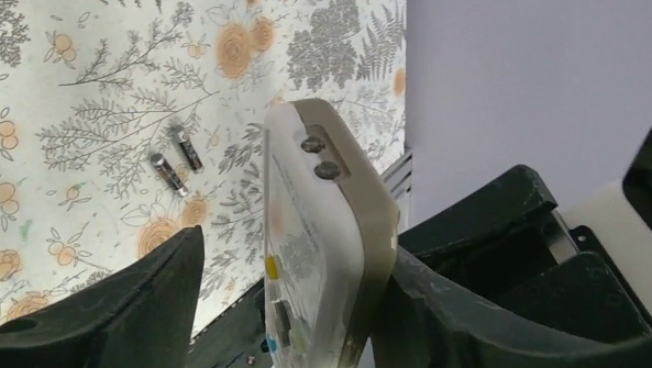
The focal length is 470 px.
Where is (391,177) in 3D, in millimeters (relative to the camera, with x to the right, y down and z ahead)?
(101, -10, 748)

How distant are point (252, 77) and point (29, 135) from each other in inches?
8.10

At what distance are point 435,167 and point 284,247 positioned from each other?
27.09 inches

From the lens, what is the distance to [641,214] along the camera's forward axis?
18.6 centimetres

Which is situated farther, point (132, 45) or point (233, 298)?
point (233, 298)

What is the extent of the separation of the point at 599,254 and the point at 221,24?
0.312 metres

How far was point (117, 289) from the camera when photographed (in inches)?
3.74

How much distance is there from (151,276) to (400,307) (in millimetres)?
55

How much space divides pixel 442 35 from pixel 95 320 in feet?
2.300

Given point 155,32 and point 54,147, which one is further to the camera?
point 155,32

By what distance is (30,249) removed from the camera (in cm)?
27.6

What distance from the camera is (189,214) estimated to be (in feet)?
1.277

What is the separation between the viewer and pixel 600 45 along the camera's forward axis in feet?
2.006

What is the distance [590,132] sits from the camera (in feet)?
2.157

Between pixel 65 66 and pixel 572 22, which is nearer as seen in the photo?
pixel 65 66

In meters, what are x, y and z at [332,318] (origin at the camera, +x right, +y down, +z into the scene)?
(0.001, 0.033, 0.117)

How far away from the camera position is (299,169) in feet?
0.364

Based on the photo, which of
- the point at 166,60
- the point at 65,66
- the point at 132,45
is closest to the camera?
the point at 65,66

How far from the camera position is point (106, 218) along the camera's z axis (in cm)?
31.9

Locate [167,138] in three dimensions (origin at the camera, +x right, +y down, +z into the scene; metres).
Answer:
(-0.122, -0.035, 0.354)

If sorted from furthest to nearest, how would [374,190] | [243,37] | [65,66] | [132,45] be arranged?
[243,37], [132,45], [65,66], [374,190]

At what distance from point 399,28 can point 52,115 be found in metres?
0.517

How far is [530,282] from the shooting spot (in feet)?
0.616
